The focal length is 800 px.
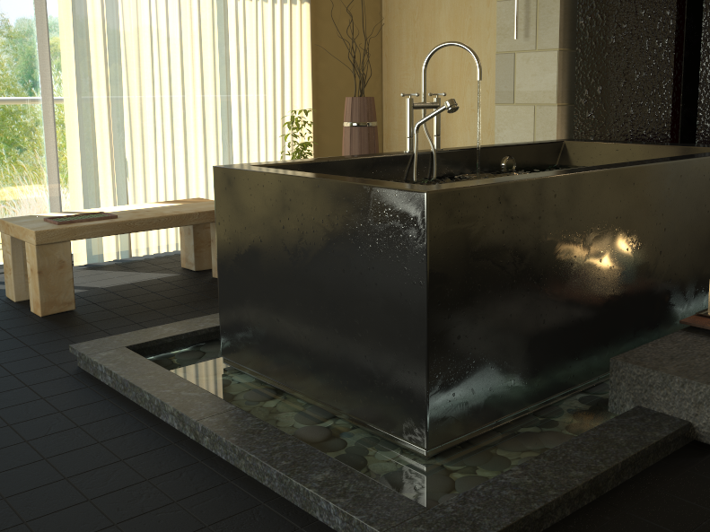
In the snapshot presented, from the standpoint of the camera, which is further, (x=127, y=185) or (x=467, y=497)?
(x=127, y=185)

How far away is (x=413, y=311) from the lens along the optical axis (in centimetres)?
212

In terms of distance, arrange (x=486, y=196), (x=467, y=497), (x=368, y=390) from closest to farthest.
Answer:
1. (x=467, y=497)
2. (x=486, y=196)
3. (x=368, y=390)

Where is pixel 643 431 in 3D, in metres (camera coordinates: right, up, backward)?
(0.79, -0.45, -2.18)

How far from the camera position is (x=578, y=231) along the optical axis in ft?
8.11

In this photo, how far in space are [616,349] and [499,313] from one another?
67cm

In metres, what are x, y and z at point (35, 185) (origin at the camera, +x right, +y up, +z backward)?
(-1.86, 0.47, -4.68)

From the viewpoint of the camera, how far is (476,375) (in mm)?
2249

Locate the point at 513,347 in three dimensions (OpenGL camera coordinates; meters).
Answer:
(0.47, -0.24, -2.34)

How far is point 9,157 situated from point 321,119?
2123 mm

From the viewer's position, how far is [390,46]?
591 centimetres

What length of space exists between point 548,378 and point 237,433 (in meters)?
0.97

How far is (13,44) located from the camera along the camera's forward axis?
4473 mm

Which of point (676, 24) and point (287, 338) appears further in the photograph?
point (676, 24)

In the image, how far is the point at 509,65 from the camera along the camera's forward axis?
4.69 meters

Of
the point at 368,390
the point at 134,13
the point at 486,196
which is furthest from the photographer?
the point at 134,13

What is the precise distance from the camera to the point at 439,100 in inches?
134

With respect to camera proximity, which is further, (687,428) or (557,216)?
(557,216)

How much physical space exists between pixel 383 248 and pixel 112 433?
3.30 feet

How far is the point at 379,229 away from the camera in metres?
2.18

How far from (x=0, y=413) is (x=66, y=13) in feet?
8.72

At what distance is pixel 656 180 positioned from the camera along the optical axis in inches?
108

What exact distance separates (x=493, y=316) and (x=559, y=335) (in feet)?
1.14
